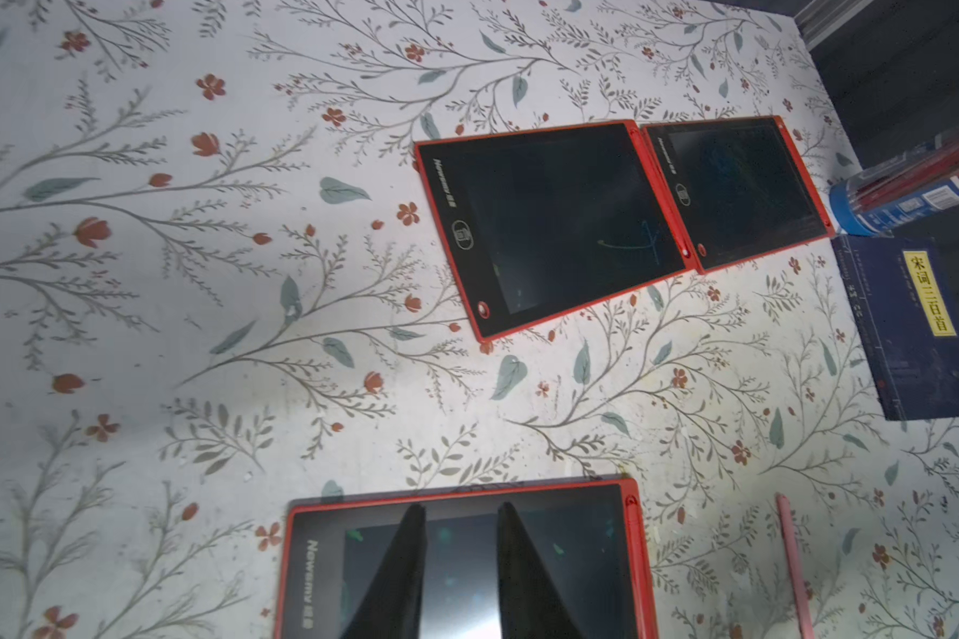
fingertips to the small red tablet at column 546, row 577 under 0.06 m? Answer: Yes.
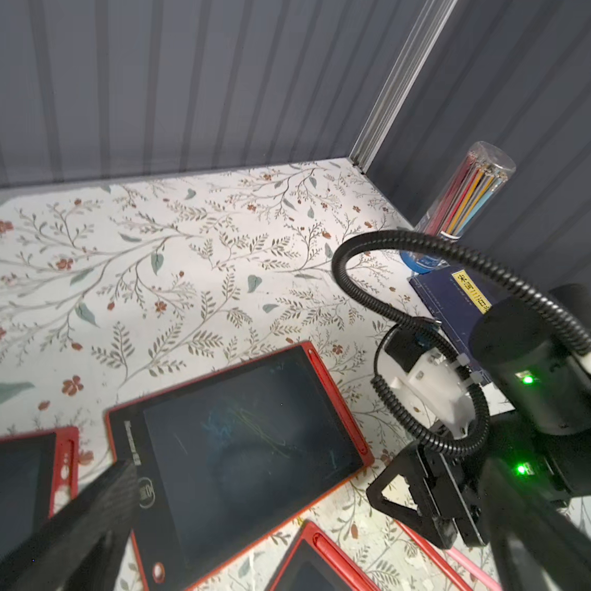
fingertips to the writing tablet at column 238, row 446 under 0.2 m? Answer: No.
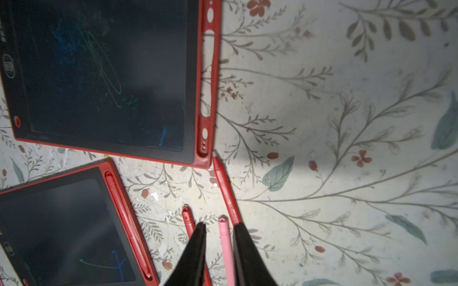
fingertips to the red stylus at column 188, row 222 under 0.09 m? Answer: Yes.
